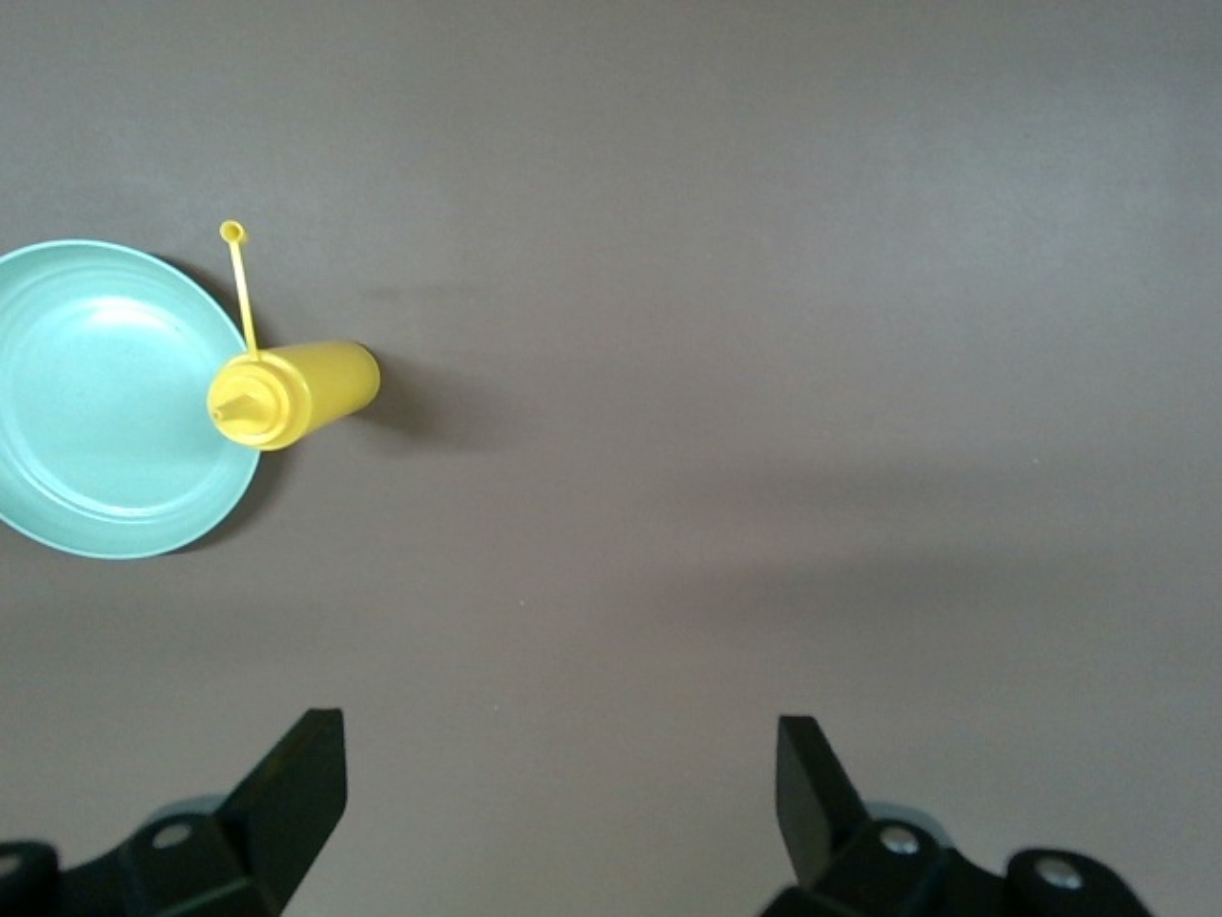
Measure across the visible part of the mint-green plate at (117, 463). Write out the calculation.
Actual size ≈ 19.4 cm
Opposite edges: (128, 249), (128, 556)
Size in pixels = 556 - 249 = 307 px
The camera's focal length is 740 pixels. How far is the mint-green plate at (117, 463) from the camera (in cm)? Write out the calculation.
Depth = focal length * actual size / size in pixels = 740 * 19.4 / 307 = 46.8 cm
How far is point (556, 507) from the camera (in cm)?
51.0
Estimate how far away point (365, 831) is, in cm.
54.9
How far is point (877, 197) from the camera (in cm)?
48.4
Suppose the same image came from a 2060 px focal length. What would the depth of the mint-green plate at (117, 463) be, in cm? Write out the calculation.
Depth = focal length * actual size / size in pixels = 2060 * 19.4 / 307 = 130.2 cm
